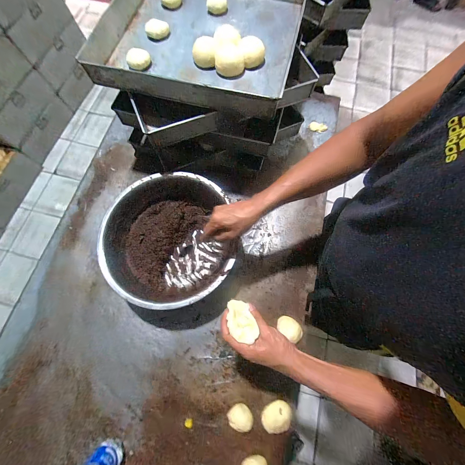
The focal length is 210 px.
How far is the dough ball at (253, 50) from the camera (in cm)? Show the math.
Edges: (251, 35), (251, 70)
Real size: about 8.7 cm
Size in pixels = 70 - 35 = 35 px
Depth = focal length * real size / size in pixels = 210 * 8.7 / 35 = 52.2 cm
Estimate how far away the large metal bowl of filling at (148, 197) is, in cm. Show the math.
Edges: (96, 256), (235, 256)
Real size: about 39.0 cm
Size in pixels = 235 - 96 = 139 px
Depth = focal length * real size / size in pixels = 210 * 39.0 / 139 = 58.9 cm
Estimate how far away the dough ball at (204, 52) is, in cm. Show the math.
Edges: (203, 35), (203, 69)
Real size: about 8.5 cm
Size in pixels = 69 - 35 = 34 px
Depth = focal length * real size / size in pixels = 210 * 8.5 / 34 = 52.5 cm
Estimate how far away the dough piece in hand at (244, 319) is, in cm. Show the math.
Edges: (230, 300), (250, 344)
Real size: about 9.0 cm
Size in pixels = sqrt((250 - 230)^2 + (344 - 300)^2) = 48 px
Depth = focal length * real size / size in pixels = 210 * 9.0 / 48 = 39.4 cm
